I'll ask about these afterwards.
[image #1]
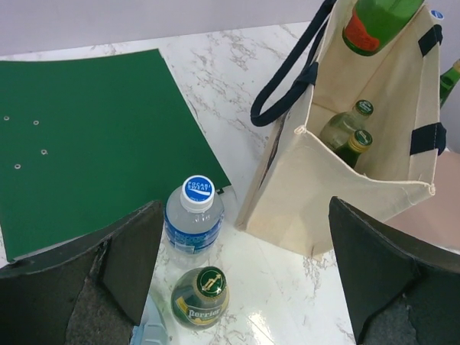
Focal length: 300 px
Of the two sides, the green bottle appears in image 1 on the right.
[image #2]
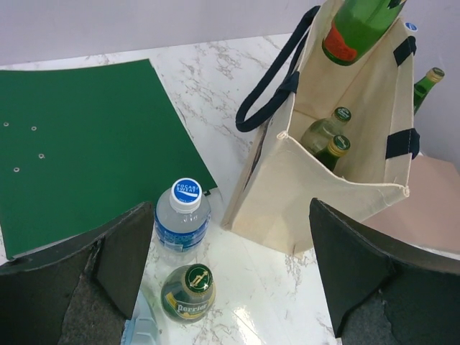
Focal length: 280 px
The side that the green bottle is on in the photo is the right.
